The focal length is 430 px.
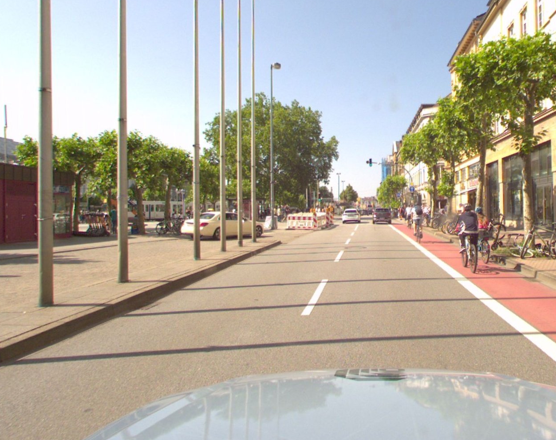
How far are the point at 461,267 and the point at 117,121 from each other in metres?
8.23

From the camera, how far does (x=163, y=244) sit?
19989mm

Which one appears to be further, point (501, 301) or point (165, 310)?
point (165, 310)

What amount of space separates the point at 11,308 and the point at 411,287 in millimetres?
6215

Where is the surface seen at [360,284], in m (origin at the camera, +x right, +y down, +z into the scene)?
(1.65, 1.25, 8.35)

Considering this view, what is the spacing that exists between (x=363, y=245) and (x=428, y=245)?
8.66ft

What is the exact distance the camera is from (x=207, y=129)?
67.3 metres

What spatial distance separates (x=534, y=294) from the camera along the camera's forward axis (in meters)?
6.79

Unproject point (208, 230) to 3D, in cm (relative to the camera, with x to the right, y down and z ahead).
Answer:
(-322, 49, 2267)

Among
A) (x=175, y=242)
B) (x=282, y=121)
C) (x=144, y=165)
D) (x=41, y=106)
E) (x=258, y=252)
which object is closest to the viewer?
(x=41, y=106)

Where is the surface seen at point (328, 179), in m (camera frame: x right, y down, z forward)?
(7.53, -5.66, 60.79)

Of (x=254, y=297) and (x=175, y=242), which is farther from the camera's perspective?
(x=175, y=242)

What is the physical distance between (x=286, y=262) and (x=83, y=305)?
6.09m

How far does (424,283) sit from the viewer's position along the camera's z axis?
810 cm

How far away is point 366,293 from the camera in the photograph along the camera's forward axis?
24.3 ft

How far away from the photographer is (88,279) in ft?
33.5

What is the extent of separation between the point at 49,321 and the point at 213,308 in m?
2.06

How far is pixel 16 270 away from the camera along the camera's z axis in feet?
38.7

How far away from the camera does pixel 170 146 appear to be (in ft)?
105

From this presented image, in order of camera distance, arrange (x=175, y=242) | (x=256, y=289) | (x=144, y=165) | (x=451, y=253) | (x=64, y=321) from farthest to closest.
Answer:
1. (x=144, y=165)
2. (x=175, y=242)
3. (x=451, y=253)
4. (x=256, y=289)
5. (x=64, y=321)

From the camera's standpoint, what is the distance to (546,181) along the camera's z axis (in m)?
20.0

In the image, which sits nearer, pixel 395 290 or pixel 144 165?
pixel 395 290

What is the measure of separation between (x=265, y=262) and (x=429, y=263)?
4670 millimetres
